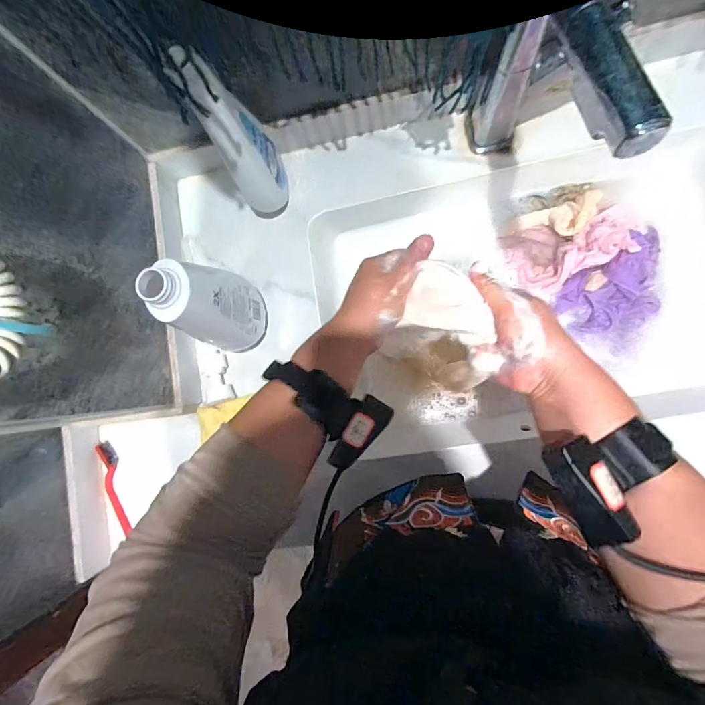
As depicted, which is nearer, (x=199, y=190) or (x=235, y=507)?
(x=235, y=507)

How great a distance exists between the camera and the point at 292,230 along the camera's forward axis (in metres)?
0.532

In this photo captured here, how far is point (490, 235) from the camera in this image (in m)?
0.541

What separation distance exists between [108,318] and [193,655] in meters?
0.321

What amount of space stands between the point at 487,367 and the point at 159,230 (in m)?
0.453

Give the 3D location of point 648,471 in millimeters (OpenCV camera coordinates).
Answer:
(202, 81, 257)

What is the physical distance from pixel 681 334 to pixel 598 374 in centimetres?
36.7

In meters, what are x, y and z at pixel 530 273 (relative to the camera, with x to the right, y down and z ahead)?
(0.249, -0.110, 0.529)

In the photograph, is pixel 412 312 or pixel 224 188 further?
pixel 224 188

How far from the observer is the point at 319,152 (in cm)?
53.0

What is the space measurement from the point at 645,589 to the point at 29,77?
656 millimetres

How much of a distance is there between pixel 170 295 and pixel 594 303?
1.728ft

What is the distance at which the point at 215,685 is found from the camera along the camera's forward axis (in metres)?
0.212

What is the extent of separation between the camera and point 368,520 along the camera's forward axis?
0.365m

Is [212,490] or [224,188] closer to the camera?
[212,490]

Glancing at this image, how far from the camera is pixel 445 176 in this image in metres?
0.502

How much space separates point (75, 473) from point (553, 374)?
58.1 cm

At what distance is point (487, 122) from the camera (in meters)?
0.454

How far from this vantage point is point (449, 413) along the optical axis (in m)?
0.534

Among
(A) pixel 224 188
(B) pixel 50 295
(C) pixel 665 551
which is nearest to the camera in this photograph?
(C) pixel 665 551

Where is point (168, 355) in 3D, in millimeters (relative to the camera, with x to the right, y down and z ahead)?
(-236, 4, 484)

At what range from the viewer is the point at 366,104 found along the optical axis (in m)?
0.471

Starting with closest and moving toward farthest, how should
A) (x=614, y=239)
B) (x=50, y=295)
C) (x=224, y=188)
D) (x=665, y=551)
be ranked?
(x=665, y=551)
(x=50, y=295)
(x=614, y=239)
(x=224, y=188)
